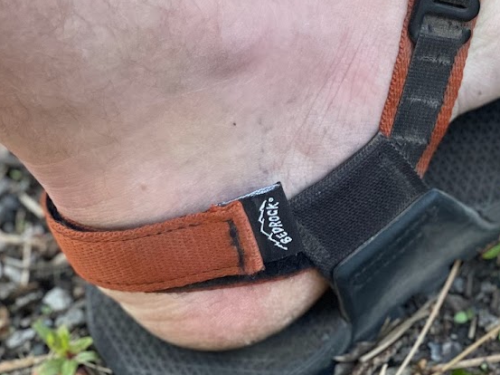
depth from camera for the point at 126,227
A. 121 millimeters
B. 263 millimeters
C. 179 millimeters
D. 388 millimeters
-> D
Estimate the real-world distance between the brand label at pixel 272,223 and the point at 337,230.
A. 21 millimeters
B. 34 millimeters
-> A
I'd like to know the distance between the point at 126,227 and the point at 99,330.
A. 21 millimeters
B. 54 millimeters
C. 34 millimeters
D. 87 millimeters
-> B
